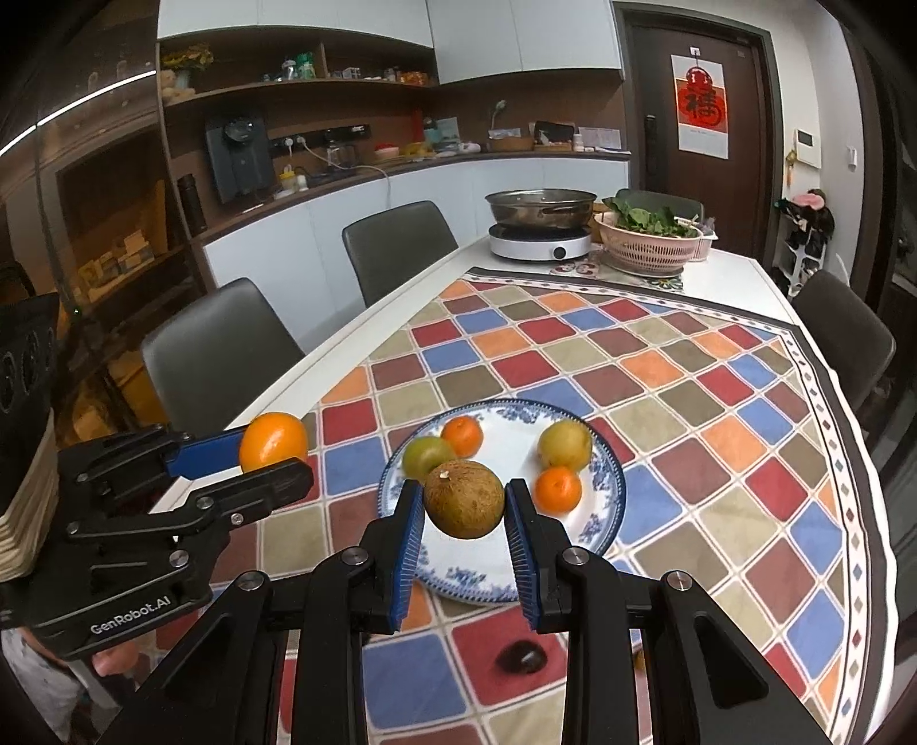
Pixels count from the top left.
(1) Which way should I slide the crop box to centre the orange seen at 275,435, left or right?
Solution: Left
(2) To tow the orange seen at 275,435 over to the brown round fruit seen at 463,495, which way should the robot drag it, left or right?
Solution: Right
